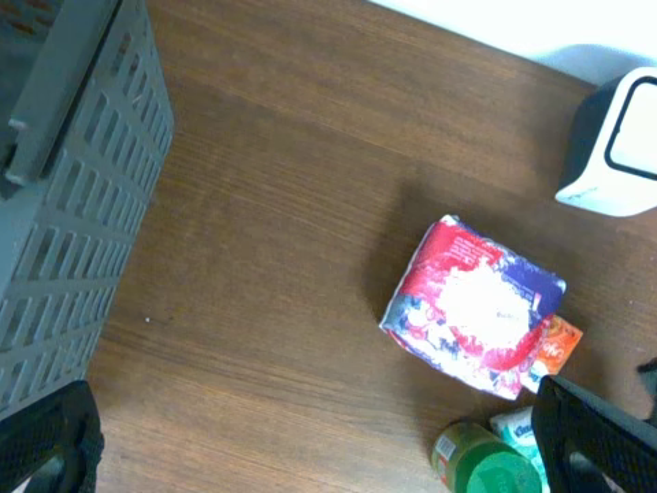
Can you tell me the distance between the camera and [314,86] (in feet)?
1.525

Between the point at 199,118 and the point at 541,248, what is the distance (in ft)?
1.250

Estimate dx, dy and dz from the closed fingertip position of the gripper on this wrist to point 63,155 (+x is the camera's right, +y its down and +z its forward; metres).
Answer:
(-0.108, -0.072, 0.087)

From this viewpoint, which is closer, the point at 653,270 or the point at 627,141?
the point at 627,141

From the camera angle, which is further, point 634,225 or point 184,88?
point 634,225

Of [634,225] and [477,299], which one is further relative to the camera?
[634,225]

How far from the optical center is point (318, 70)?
1.533 ft

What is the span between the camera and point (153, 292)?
1.396 feet

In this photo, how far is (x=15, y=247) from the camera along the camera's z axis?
16.4 cm

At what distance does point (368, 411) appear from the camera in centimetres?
43.6

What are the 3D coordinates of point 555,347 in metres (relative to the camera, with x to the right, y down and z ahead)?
(0.219, 0.098, 0.432)

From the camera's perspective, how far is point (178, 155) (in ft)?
1.450

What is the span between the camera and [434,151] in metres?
0.472

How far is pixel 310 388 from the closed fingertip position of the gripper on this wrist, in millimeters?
353

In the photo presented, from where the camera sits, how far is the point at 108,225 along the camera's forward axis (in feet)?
1.001

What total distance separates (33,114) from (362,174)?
33.0 cm

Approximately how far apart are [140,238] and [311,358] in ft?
0.668

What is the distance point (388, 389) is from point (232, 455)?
0.533 feet

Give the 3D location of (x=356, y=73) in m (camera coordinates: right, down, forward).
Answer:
(0.030, -0.183, 0.471)

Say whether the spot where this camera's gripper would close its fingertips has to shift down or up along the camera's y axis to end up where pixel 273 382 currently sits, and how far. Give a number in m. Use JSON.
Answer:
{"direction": "down", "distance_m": 0.098}

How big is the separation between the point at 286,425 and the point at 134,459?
14.4 cm

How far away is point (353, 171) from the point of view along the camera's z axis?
0.460 m

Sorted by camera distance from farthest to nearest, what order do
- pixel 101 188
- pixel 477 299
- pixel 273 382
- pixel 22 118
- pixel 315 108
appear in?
pixel 315 108 → pixel 273 382 → pixel 477 299 → pixel 101 188 → pixel 22 118

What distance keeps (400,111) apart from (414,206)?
10.2 cm

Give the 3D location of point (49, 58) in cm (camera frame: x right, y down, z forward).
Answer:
(-10.9, -7.4, 17.0)

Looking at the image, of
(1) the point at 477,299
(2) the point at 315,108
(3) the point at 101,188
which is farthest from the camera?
(2) the point at 315,108

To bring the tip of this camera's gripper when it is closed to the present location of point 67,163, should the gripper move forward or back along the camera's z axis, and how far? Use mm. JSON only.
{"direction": "forward", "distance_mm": 104}
